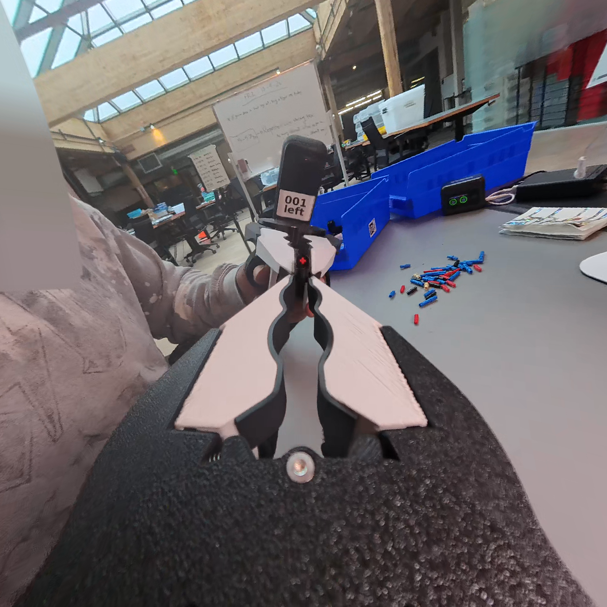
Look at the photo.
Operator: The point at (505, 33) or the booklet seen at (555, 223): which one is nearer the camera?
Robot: The booklet seen at (555, 223).
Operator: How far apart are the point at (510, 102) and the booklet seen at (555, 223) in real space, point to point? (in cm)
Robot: 603.2 cm.
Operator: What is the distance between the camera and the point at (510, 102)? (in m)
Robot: 4.301 m.
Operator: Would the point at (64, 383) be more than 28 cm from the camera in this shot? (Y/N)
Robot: N.
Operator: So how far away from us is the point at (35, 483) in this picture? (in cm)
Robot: 16.0 cm.
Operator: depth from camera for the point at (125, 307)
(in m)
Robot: 0.284 m.
